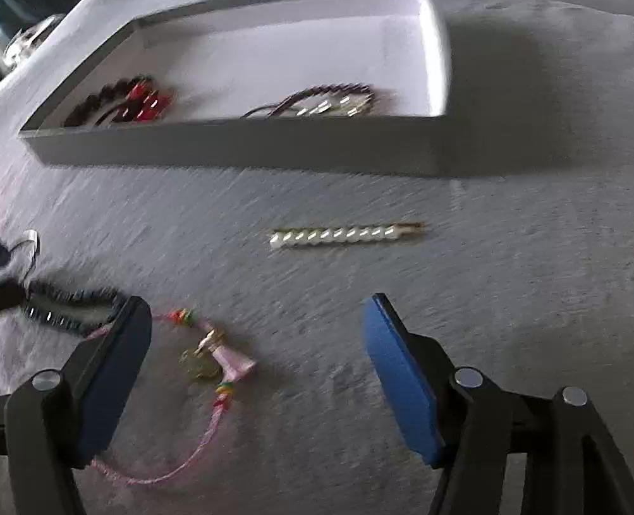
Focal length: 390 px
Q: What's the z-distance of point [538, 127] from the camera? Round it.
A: 19 centimeters
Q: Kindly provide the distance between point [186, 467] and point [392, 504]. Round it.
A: 7 centimeters
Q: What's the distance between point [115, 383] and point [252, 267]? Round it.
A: 9 centimeters
